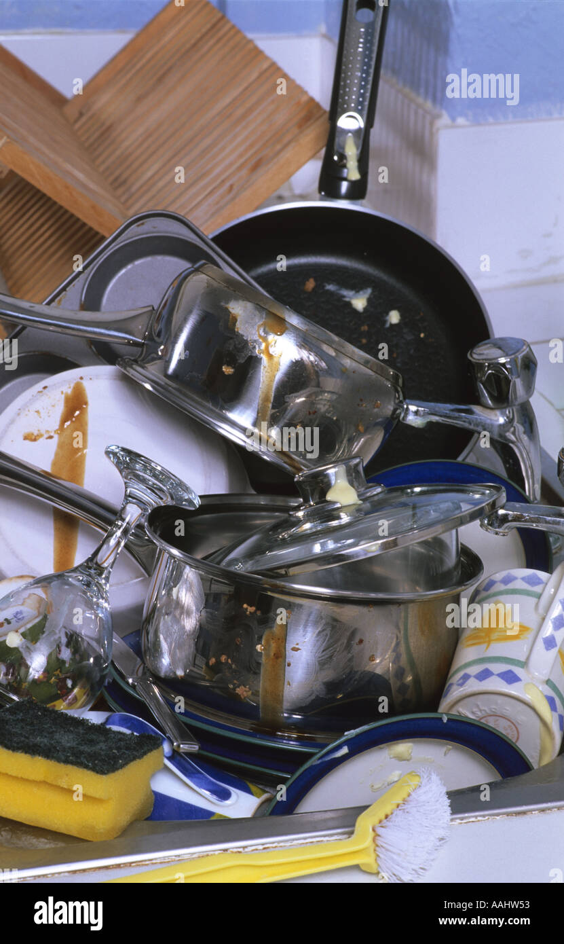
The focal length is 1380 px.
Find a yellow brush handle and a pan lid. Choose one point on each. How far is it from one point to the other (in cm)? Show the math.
Yellow brush handle: at (290, 858), depth ≈ 69.0 cm
Pan lid: at (356, 521), depth ≈ 83.4 cm
Difference across the image ≈ 16.9 cm
Depth difference = 83.4 - 69.0 = 14.4 cm
Straight-line distance = √(difference across the image² + depth difference²) = √(16.9² + 14.4²) = 22.2 cm
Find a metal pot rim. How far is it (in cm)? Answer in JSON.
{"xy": [318, 594], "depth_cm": 79.1}
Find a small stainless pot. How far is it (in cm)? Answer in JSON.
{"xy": [298, 626], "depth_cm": 80.2}
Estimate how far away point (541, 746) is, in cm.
81.5
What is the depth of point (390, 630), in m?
0.817
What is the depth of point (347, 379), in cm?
90.3
